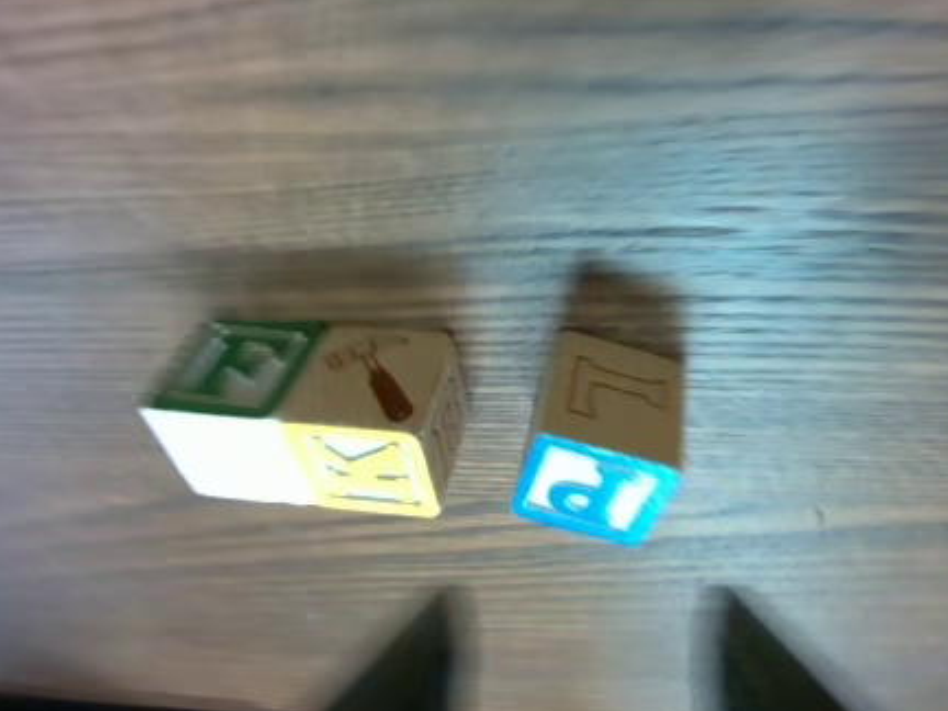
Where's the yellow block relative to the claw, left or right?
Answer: left
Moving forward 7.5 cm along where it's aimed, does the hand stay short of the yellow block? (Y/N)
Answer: N
